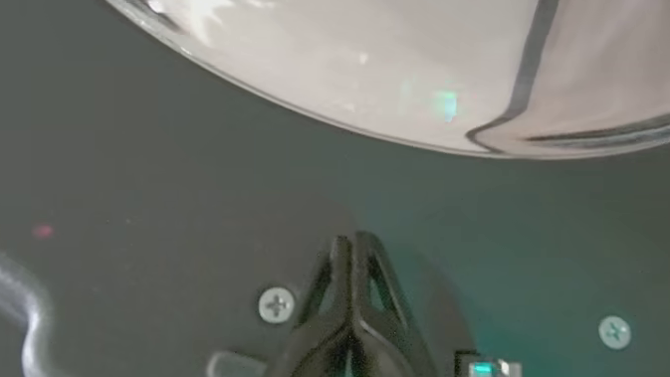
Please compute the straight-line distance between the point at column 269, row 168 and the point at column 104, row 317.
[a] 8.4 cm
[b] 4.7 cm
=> [b] 4.7 cm
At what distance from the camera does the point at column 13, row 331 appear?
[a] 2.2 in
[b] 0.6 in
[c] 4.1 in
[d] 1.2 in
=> [c] 4.1 in
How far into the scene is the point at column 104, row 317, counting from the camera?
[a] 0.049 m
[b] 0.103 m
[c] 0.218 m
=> [b] 0.103 m
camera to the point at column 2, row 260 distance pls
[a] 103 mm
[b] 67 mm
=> [a] 103 mm
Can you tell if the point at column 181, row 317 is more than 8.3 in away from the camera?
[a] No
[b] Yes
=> [a] No
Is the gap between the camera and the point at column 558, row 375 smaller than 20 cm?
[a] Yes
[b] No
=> [a] Yes
